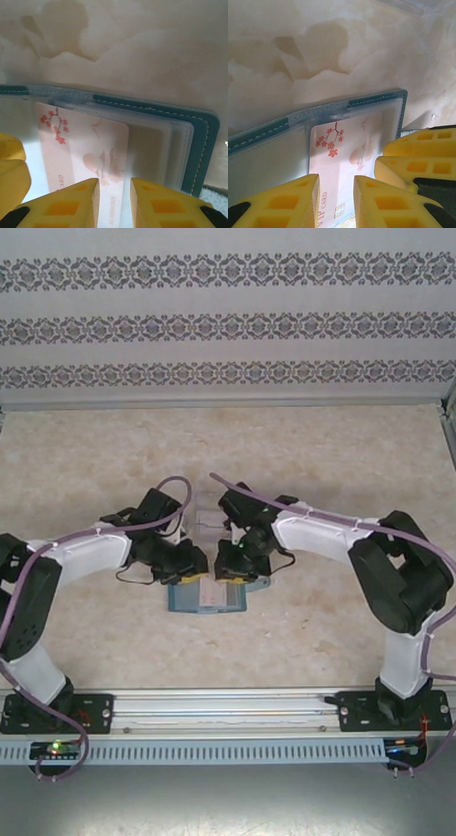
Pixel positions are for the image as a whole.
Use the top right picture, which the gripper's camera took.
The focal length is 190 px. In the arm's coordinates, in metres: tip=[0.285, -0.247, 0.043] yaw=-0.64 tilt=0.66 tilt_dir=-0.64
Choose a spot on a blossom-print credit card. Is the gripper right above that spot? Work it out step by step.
Blossom-print credit card: pixel (343, 143)
Spot straight below the gripper: (312, 159)
Gap right in the picture ≈ 0.023 m
Gap up in the picture ≈ 0.003 m
Picture right, in the arm's axes = (cos(yaw), sin(yaw)) = (cos(-0.64), sin(-0.64)) = (0.802, -0.597)
Picture up, in the arm's axes = (-sin(yaw), cos(yaw)) = (0.597, 0.802)
Move = gap right × picture right + gap up × picture up = 0.023 × (0.802, -0.597) + 0.003 × (0.597, 0.802) = (0.020, -0.011) m
Goal = tip + move = (0.285, -0.247) + (0.020, -0.011) = (0.305, -0.258) m
Distance to move = √(0.020² + (-0.011)²) = 0.023 m
Lined up (within 0.02 m)? 0.023 ≥ 0.02, so no
